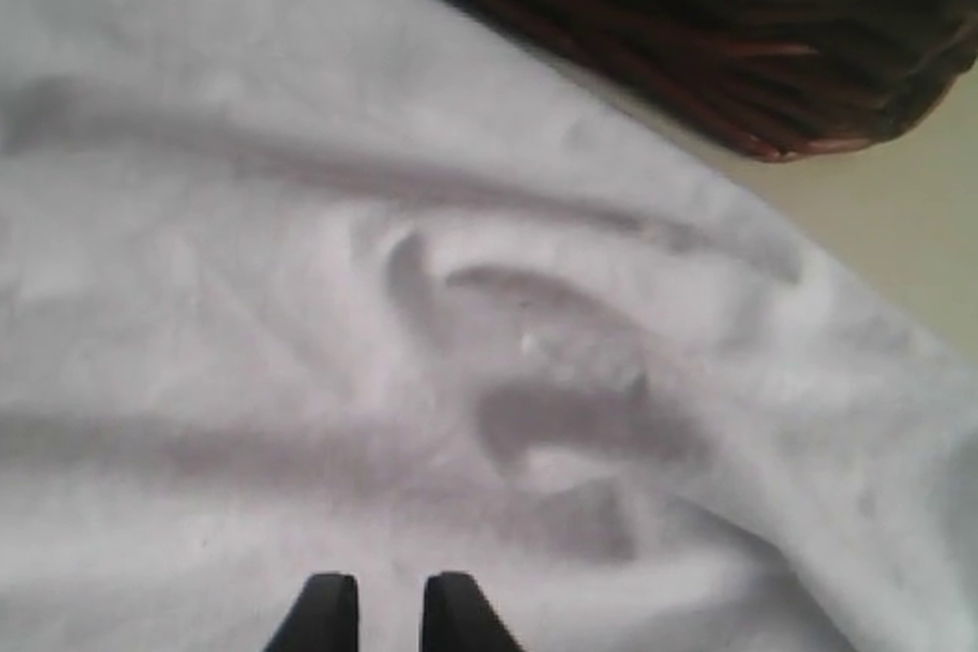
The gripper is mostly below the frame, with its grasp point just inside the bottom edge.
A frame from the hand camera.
hmm, the basket at column 789, row 69... left of my hand or right?
right

Is the basket at column 789, row 69 still farther away than 80 mm along the line the tool tip is pointing? Reply YES or NO.
YES

What vertical jog, in the end effector's frame, puts the fingertips in line with the basket at column 789, row 69?
up: 67 mm

